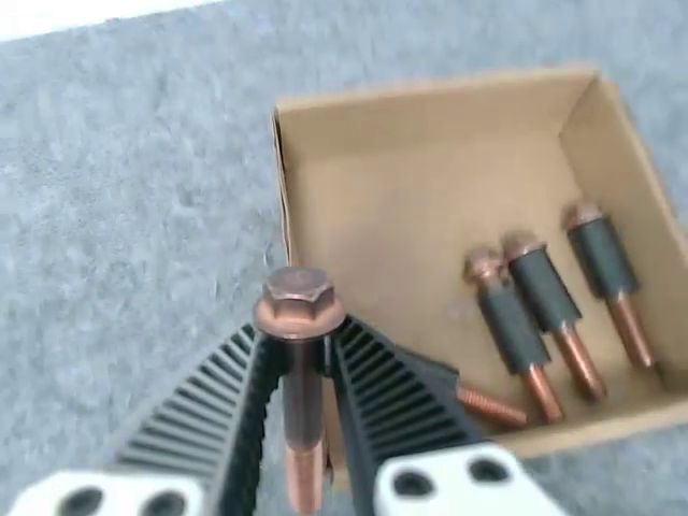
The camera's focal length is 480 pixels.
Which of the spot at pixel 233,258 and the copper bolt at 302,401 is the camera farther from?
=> spot at pixel 233,258
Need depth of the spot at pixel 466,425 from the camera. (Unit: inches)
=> 3.3
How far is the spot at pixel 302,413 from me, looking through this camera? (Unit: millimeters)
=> 121
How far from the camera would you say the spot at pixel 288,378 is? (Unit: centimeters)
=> 11.6
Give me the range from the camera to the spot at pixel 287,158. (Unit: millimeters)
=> 235
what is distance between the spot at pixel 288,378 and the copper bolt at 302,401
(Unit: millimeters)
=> 7
